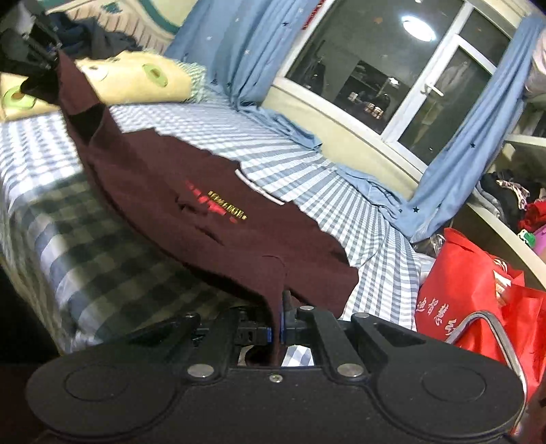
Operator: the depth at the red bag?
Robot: 409 mm
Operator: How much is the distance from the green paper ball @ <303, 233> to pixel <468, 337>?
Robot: I can't spot any green paper ball.
